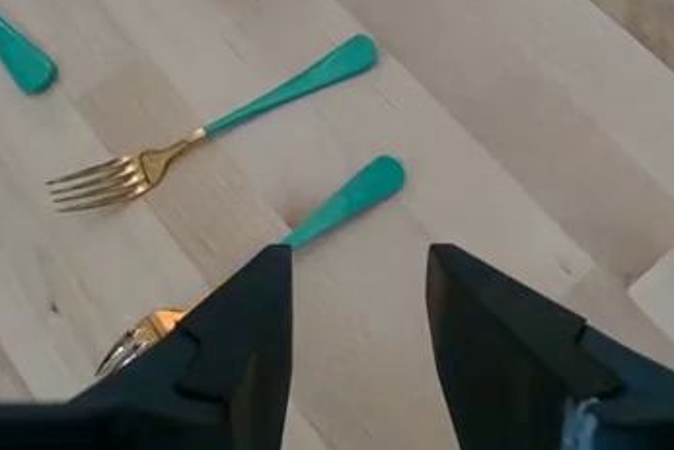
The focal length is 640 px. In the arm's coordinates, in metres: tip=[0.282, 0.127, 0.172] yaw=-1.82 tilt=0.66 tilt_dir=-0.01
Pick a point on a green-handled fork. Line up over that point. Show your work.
Green-handled fork: pixel (339, 201)
Spot straight below the gripper: (407, 315)
Gap right in the image ≈ -0.029 m
Gap up in the image ≈ 0.053 m
Image right, in the arm's axes = (cos(yaw), sin(yaw)) = (cos(-1.82), sin(-1.82)) = (-0.247, -0.969)
Image up, in the arm's axes = (-sin(yaw), cos(yaw)) = (0.969, -0.247)
Move = gap right * image right + gap up * image up = -0.029 * (-0.247, -0.969) + 0.053 * (0.969, -0.247) = (0.059, 0.015) m
Goal = tip + move = (0.282, 0.127) + (0.059, 0.015) = (0.341, 0.142) m
Distance to move = sqrt(0.059^2 + 0.015^2) = 0.061 m
Lined up already (within 0.02 m)? 0.061 >= 0.02, so no
